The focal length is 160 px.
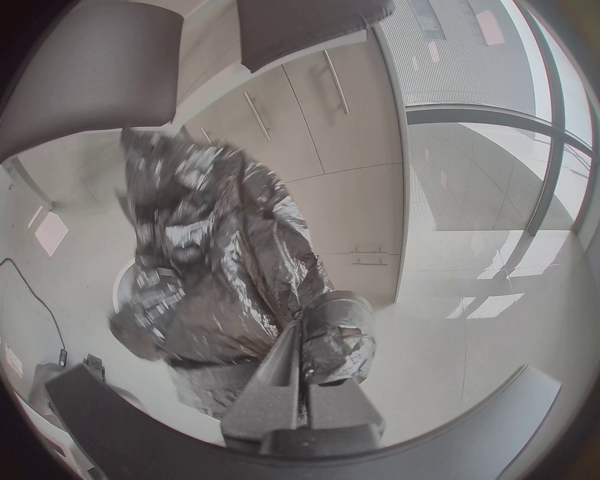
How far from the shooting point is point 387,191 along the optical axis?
0.422 m

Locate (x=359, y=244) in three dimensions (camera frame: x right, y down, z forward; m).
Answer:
(0.236, 0.019, 0.621)

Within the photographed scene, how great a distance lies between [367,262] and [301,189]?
1.393ft

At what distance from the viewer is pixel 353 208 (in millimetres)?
509

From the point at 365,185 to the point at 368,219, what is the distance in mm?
128

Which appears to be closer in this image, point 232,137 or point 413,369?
point 232,137

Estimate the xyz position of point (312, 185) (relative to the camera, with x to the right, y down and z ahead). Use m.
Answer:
(0.040, -0.173, 0.503)

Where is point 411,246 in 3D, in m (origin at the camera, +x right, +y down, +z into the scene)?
(0.797, 0.047, 1.020)

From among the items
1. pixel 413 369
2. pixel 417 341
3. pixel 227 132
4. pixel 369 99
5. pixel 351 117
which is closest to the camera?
pixel 369 99

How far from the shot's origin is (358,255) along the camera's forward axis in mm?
669

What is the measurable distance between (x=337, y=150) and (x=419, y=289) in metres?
0.893

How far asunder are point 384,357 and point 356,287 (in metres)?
0.398

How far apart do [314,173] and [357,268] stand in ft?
1.605

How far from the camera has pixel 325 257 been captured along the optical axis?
766mm

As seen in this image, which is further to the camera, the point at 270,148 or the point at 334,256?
the point at 334,256

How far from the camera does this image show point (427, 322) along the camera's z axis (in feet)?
2.108

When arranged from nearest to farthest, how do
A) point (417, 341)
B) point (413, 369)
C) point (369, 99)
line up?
point (369, 99) → point (413, 369) → point (417, 341)

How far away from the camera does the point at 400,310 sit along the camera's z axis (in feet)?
2.501

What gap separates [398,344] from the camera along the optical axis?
2.106 ft

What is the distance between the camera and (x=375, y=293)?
0.840m

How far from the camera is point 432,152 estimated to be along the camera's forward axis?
2.065 ft

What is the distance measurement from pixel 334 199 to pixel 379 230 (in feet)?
0.653

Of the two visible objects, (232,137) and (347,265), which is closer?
(232,137)
